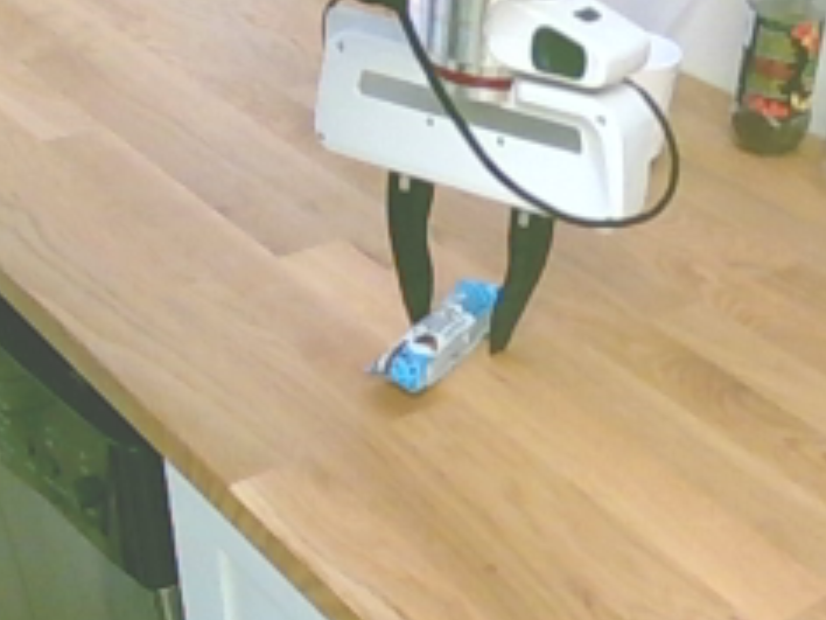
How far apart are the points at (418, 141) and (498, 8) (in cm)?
10.4
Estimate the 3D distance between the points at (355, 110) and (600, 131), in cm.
15.8
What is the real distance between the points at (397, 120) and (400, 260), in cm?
8.6
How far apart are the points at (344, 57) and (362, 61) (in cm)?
1.1
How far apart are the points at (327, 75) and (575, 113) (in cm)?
15.9
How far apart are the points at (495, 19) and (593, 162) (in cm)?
8.9
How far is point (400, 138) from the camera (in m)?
0.78
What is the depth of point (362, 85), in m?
0.78
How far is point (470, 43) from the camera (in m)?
0.71
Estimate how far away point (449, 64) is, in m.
0.73
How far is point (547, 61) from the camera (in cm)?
70.7
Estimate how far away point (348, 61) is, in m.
0.77
